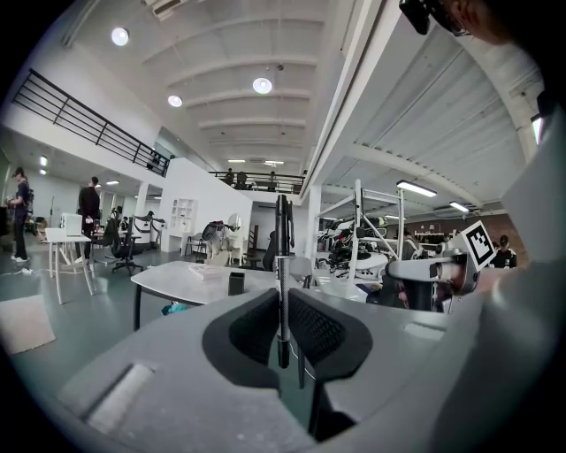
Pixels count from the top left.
point (187, 224) depth estimate: 415 centimetres.
point (344, 210) depth estimate: 203 centimetres.
point (323, 106) depth estimate: 376 centimetres.
point (370, 218) depth estimate: 126 centimetres.
